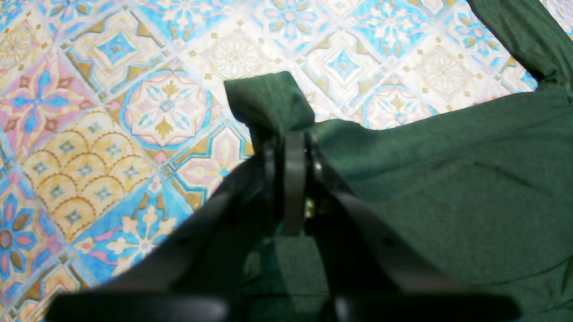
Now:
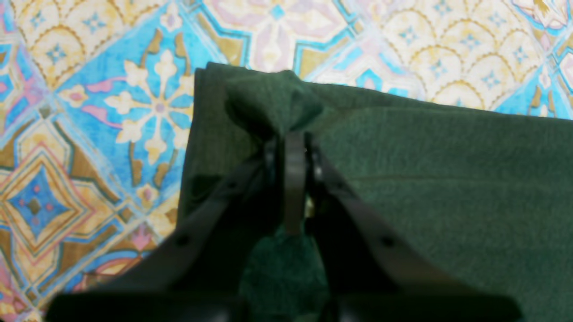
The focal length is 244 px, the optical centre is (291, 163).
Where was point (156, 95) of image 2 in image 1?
[143, 237]
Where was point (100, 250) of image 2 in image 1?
out of view
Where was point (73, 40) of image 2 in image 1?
[87, 206]
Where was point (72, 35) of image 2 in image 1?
[86, 203]
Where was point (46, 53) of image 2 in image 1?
[65, 217]
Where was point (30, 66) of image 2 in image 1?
[52, 226]
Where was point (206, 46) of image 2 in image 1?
[178, 199]
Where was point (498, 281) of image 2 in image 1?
out of view
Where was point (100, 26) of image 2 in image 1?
[107, 195]
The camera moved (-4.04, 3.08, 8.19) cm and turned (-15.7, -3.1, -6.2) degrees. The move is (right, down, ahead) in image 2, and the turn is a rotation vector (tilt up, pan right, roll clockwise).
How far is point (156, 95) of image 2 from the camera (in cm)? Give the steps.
In image 1: (143, 237)
Lens distortion: small
With the camera's turn undone = (143, 237) rotated by (15.7, 3.1, 6.2) degrees = (162, 152)
Shift in y = 152 - 95 = 57 px
Pixels from centre = 152 - 163 = -11 px
Depth = (focal length × move down - pixels from centre × move ahead) / shift = (244 × 3.08 - (-11) × 8.19) / 57 = (751.52 - (-90.09)) / 57 = 841.61 / 57 = 14.8 cm
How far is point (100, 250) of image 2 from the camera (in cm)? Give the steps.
In image 1: out of view, so can't triangulate
Depth ≈ 13.9 cm
